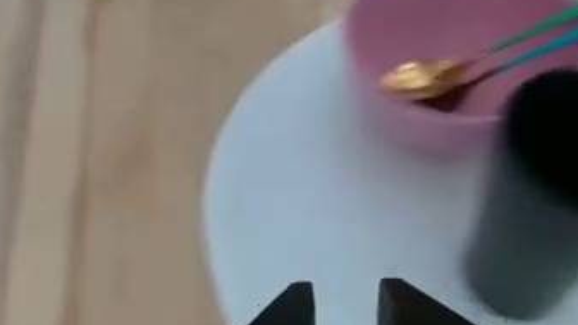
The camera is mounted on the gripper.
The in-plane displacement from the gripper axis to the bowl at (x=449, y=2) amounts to 4.0 in to the right and 2.1 in up.
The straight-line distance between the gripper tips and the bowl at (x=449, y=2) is 13.2 in.
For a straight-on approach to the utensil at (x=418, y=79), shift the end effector 3.1 in to the right and 0.1 in up.
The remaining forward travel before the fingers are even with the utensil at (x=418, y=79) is 11.6 in.
